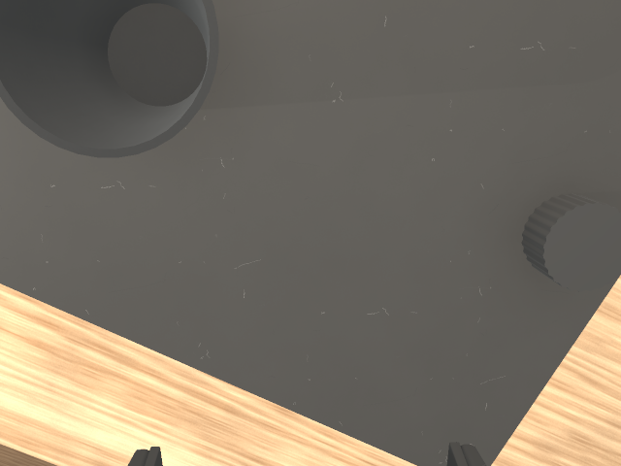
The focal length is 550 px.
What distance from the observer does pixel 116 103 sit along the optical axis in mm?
248

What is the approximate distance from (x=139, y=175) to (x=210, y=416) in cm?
14.5

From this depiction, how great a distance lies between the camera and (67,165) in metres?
0.279

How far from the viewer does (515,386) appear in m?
0.328

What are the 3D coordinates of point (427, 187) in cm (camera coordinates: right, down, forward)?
(6.2, -2.4, 29.5)

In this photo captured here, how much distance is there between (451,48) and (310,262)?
13.1 cm

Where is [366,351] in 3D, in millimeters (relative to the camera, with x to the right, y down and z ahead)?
(32, 68, 316)

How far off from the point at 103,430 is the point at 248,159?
7.09 inches

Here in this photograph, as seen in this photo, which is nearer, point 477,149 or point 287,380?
point 477,149

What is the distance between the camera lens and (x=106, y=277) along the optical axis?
0.969ft

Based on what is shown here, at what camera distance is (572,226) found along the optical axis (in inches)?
11.00

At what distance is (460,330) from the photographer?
31.7 cm

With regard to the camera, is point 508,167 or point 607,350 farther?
point 607,350

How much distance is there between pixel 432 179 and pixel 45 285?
0.215m

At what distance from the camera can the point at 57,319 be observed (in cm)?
30.0

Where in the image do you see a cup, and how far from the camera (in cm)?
(101, 68), 25.5 cm

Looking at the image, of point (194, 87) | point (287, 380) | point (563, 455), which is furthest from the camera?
point (563, 455)

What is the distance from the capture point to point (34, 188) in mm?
281
